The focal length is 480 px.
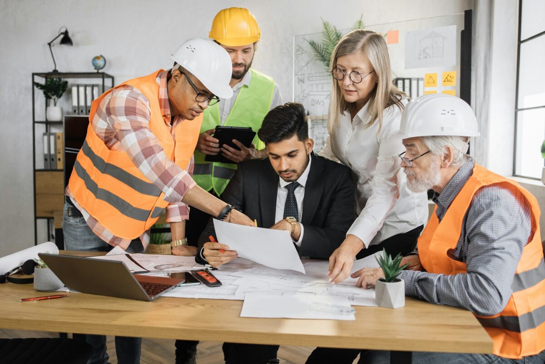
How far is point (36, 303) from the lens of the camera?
1318mm

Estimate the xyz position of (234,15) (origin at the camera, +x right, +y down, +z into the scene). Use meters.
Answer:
(-0.18, -0.77, 2.20)

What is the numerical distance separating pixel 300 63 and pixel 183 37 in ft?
4.58

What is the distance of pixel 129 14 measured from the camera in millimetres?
5141

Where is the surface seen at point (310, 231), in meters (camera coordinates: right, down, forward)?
(0.15, 0.19, 1.86)

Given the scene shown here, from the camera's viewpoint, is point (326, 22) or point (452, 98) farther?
point (326, 22)

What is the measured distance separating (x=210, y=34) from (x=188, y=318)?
5.10ft

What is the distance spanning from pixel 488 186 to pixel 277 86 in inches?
60.2

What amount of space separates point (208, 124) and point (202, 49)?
27.3 inches

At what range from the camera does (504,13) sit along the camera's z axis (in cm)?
416

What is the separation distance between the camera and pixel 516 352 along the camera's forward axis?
4.09 feet

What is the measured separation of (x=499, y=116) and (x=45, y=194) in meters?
4.47

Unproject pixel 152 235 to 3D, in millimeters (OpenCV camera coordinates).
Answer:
(-1139, 512, 4527)

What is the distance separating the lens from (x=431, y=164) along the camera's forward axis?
1.45 m

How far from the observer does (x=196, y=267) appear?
1701 millimetres

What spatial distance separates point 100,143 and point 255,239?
0.80 metres

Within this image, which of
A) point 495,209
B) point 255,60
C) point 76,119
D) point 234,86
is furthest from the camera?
point 255,60

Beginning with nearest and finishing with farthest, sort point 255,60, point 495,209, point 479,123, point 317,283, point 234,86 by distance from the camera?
point 495,209
point 317,283
point 234,86
point 479,123
point 255,60

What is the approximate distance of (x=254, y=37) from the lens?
2.26 meters

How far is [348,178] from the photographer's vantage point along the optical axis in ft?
6.93

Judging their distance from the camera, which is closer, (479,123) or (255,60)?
(479,123)

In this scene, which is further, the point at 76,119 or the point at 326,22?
the point at 326,22

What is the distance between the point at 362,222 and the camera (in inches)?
66.8
